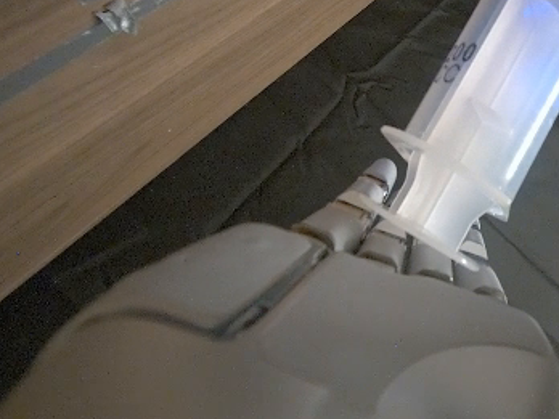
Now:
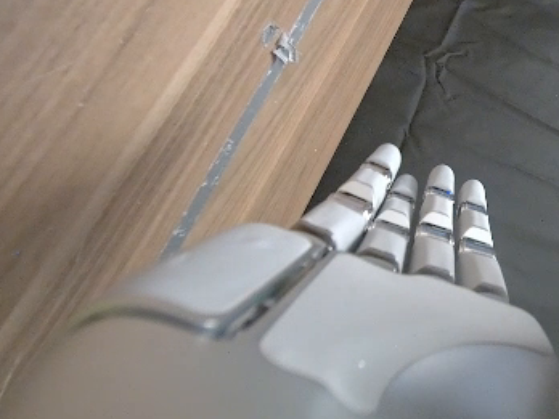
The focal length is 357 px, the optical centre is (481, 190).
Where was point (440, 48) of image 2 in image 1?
[367, 74]
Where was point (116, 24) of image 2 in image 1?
out of view
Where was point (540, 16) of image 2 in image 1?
hidden
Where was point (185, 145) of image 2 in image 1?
out of view
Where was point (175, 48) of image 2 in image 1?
out of view
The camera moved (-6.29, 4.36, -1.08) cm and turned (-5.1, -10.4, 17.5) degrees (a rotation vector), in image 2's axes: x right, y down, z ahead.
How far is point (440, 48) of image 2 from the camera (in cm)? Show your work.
Same point in image 1: (367, 74)
Lens distortion: small, but non-square pixels can throw off triangulation
Depth by eye ≈ 60.5 cm
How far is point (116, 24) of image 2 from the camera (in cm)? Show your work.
Same point in image 1: out of view, so can't triangulate
Depth by eye ≈ 15.0 cm
